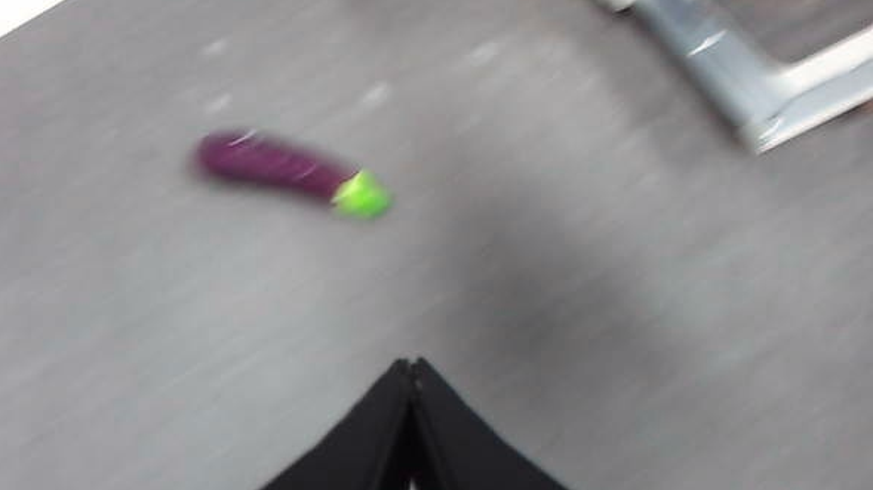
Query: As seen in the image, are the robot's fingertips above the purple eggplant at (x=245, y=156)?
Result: no
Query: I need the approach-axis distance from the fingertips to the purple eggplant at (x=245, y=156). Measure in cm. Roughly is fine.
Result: 40
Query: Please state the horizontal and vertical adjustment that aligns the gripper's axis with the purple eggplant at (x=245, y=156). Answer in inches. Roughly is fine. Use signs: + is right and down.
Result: [-5, 2]
